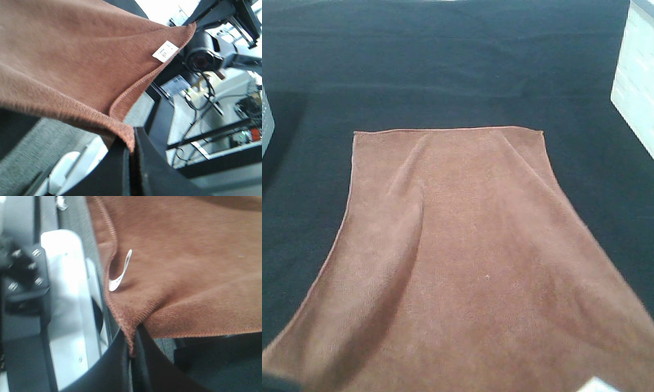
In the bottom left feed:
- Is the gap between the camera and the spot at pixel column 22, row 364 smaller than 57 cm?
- yes
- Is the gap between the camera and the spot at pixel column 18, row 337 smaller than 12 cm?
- no
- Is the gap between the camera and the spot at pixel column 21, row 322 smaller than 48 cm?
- yes
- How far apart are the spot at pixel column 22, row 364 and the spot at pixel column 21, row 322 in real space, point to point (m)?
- 0.055 m
